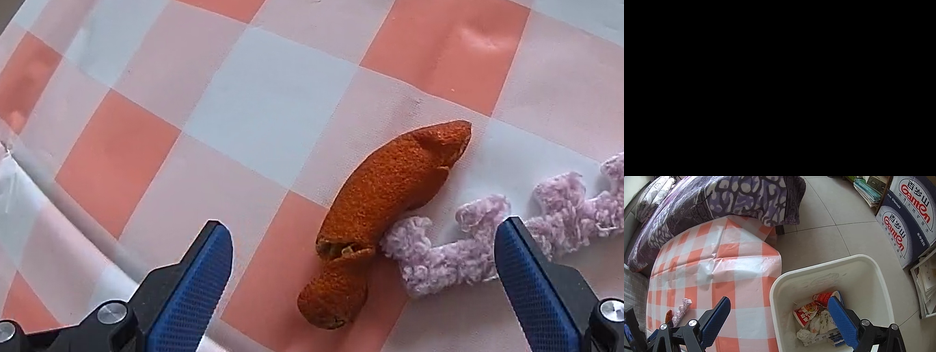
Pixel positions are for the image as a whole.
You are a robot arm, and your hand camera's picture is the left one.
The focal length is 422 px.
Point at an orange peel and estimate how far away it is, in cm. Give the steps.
Position in the image: (382, 205)
Endpoints: (305, 319), (432, 124)
Size in pixels = sqrt((432 - 305)^2 + (319 - 124)^2) = 233 px
Real size ≈ 7.4 cm
Depth = focal length * real size / size in pixels = 422 * 7.4 / 233 = 13.4 cm
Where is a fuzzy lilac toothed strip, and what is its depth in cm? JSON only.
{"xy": [569, 214], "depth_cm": 12.4}
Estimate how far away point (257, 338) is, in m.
0.13
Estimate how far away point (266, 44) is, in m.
0.18
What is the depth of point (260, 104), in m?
0.17
